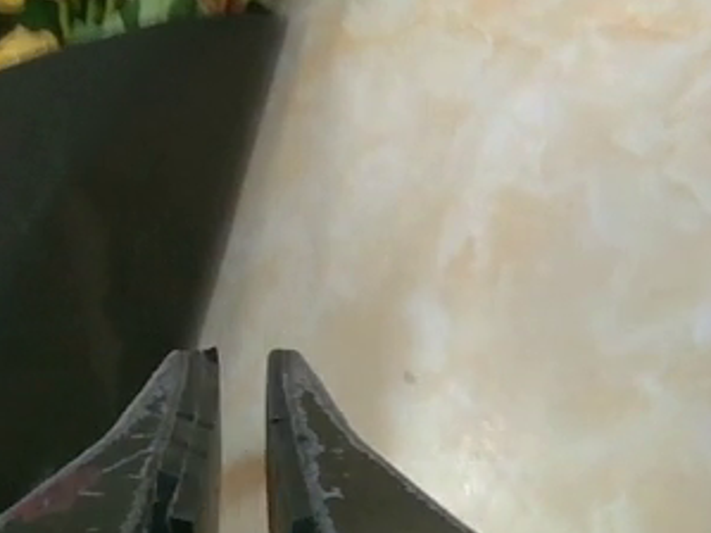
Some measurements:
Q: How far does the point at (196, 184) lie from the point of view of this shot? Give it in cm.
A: 34.5 centimeters
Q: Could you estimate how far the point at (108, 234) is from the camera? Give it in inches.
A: 12.9 inches
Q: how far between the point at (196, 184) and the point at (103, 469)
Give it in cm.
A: 25.6 centimeters
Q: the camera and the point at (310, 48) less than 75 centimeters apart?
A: yes
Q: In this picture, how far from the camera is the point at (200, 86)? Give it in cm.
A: 34.4 centimeters
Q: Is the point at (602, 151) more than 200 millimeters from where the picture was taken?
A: yes
